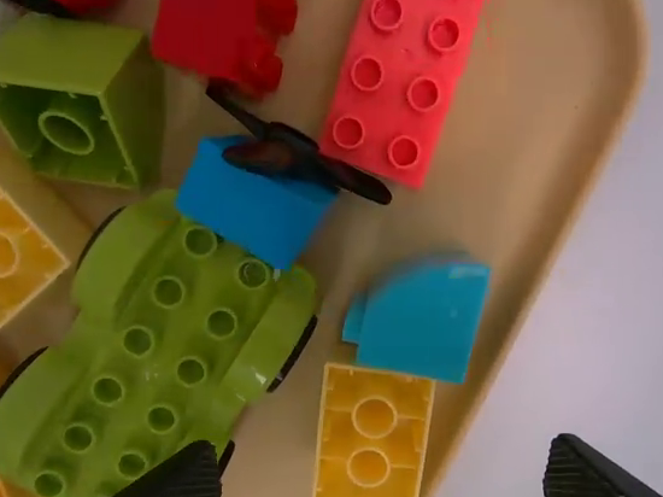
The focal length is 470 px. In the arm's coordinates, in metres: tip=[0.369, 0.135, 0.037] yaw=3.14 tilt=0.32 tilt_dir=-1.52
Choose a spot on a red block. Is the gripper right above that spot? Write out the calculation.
Red block: at (403, 83)
Going straight down, the gripper lands at: (386, 391)
Error right in the image ≈ 0.006 m
Error up in the image ≈ 0.087 m
Image right, in the arm's axes = (cos(yaw), sin(yaw)) = (cos(3.14), sin(3.14)) = (-1.000, 0.002)
Image up, in the arm's axes = (-sin(yaw), cos(yaw)) = (-0.002, -1.000)
Move = error right × image right + error up × image up = 0.006 × (-1.000, 0.002) + 0.087 × (-0.002, -1.000) = (-0.006, -0.087) m
Target = tip + move = (0.369, 0.135) + (-0.006, -0.087) = (0.363, 0.048) m
Length of the move = √((-0.006)² + (-0.087)²) = 0.087 m
Lined up (within 0.02 m)? 0.087 ≥ 0.02, so no
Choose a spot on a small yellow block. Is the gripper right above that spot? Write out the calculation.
Small yellow block: at (373, 443)
Going straight down, the gripper lands at: (386, 391)
Error right in the image ≈ -0.004 m
Error up in the image ≈ -0.017 m
Image right, in the arm's axes = (cos(yaw), sin(yaw)) = (cos(3.14), sin(3.14)) = (-1.000, 0.002)
Image up, in the arm's axes = (-sin(yaw), cos(yaw)) = (-0.002, -1.000)
Move = error right × image right + error up × image up = -0.004 × (-1.000, 0.002) + (-0.017) × (-0.002, -1.000) = (0.004, 0.017) m
Target = tip + move = (0.369, 0.135) + (0.004, 0.017) = (0.373, 0.152) m
Length of the move = √(0.004² + 0.017²) = 0.017 m
Lined up (within 0.02 m)? 0.017 < 0.02, so yes
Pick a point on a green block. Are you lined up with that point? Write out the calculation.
Green block: at (77, 100)
Going straight down, the gripper lands at: (386, 391)
Error right in the image ≈ -0.077 m
Error up in the image ≈ 0.079 m
Image right, in the arm's axes = (cos(yaw), sin(yaw)) = (cos(3.14), sin(3.14)) = (-1.000, 0.002)
Image up, in the arm's axes = (-sin(yaw), cos(yaw)) = (-0.002, -1.000)
Move = error right × image right + error up × image up = -0.077 × (-1.000, 0.002) + 0.079 × (-0.002, -1.000) = (0.077, -0.079) m
Target = tip + move = (0.369, 0.135) + (0.077, -0.079) = (0.446, 0.056) m
Length of the move = √(0.077² + (-0.079)²) = 0.110 m
Lined up (within 0.02 m)? 0.110 ≥ 0.02, so no
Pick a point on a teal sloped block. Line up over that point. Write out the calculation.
Teal sloped block: at (422, 320)
Going straight down, the gripper lands at: (386, 391)
Error right in the image ≈ 0.010 m
Error up in the image ≈ 0.023 m
Image right, in the arm's axes = (cos(yaw), sin(yaw)) = (cos(3.14), sin(3.14)) = (-1.000, 0.002)
Image up, in the arm's axes = (-sin(yaw), cos(yaw)) = (-0.002, -1.000)
Move = error right × image right + error up × image up = 0.010 × (-1.000, 0.002) + 0.023 × (-0.002, -1.000) = (-0.010, -0.023) m
Target = tip + move = (0.369, 0.135) + (-0.010, -0.023) = (0.359, 0.112) m
Length of the move = √((-0.010)² + (-0.023)²) = 0.025 m
Lined up before moving (within 0.02 m)? 0.025 ≥ 0.02, so no
